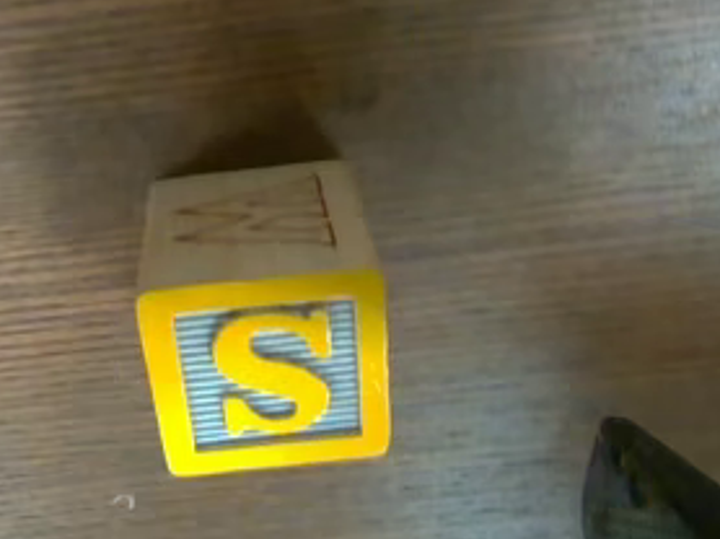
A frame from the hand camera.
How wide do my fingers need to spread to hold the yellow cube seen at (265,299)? 0.030 m
